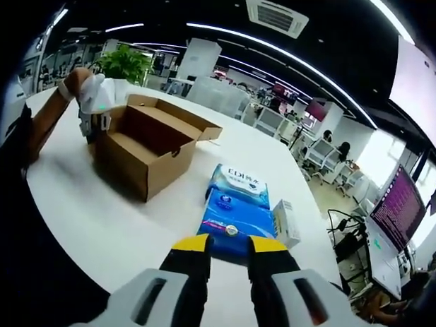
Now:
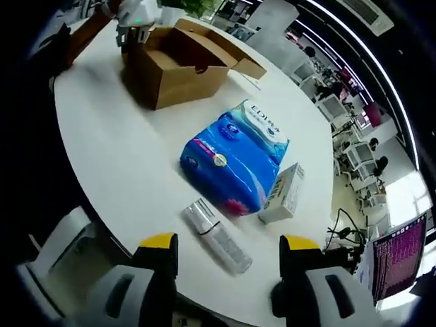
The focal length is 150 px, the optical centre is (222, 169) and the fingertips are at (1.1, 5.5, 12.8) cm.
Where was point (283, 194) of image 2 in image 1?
[285, 229]
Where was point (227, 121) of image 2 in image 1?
[218, 194]
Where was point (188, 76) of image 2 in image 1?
[167, 162]
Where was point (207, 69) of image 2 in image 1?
[180, 150]
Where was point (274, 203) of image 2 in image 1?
[282, 239]
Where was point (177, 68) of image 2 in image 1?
[156, 158]
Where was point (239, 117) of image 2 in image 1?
[223, 186]
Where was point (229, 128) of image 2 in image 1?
[223, 200]
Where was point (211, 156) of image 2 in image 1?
[224, 230]
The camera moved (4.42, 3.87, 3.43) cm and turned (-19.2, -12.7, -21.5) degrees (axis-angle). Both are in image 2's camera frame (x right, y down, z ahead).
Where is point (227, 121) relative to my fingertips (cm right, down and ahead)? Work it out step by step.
Match in image 1: (218, 194)
Lens distortion: too large to triangulate
Estimated depth ≈ 23.0 cm
Right of the camera ≈ 0.8 cm
Down from the camera ≈ -7.6 cm
Offset = (right, down, depth) − fingertips = (0.8, -7.6, 23.0) − (1.1, 5.5, 12.8) = (-0.3, -13.1, 10.2) cm
Would closing now pinch that exact spot? no
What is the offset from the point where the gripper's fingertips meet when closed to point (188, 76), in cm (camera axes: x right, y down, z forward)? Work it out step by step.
Match in image 1: (167, 162)
Lens distortion: too large to triangulate
Estimated depth ≈ 22.1 cm
Right of the camera ≈ -6.0 cm
Down from the camera ≈ -16.3 cm
Offset = (right, down, depth) − fingertips = (-6.0, -16.3, 22.1) − (1.1, 5.5, 12.8) = (-7.1, -21.8, 9.3) cm
Would closing now pinch that exact spot? no
